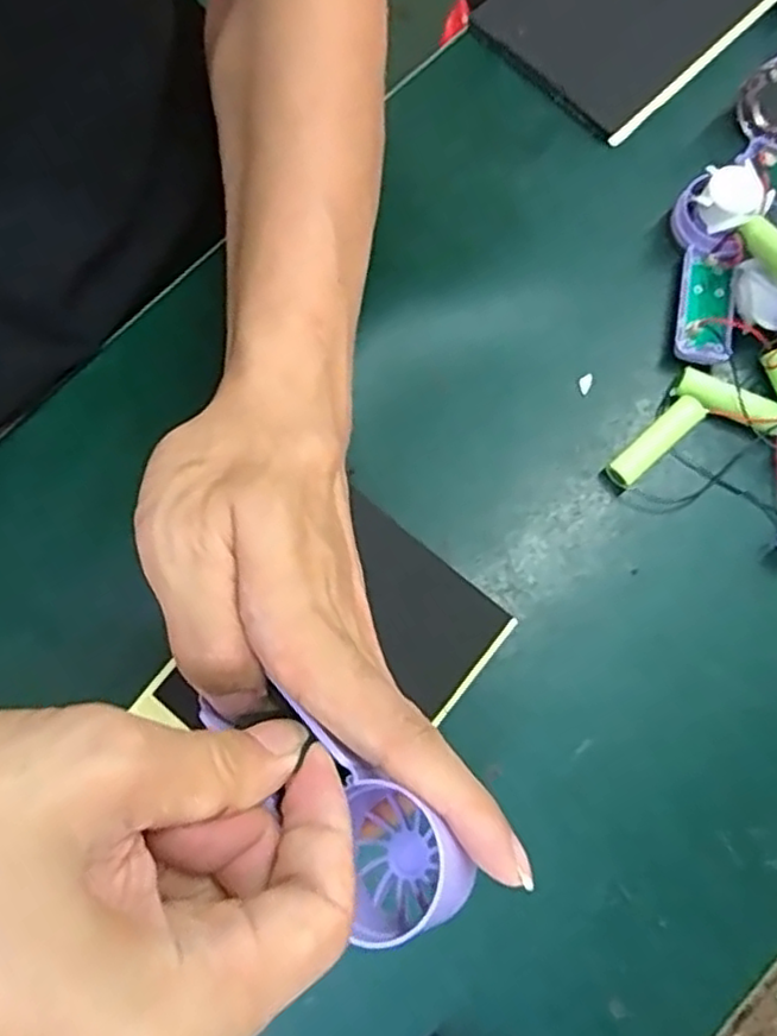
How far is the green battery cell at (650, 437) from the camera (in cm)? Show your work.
Edges: (612, 482), (698, 400)
Actual size ≈ 5.5 cm
Size in pixels = √((698 - 612)² + (482 - 400)²) = 119 px
Focal length ≈ 780 px
Distance = focal length · actual size / size in pixels = 780 · 5.5 / 119 = 36.1 cm
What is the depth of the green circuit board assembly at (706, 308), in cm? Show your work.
Edges: (702, 254), (700, 366)
Actual size ≈ 5.2 cm
Size in pixels = √((702 - 700)² + (366 - 254)²) = 112 px
Distance = focal length · actual size / size in pixels = 780 · 5.2 / 112 = 36.2 cm
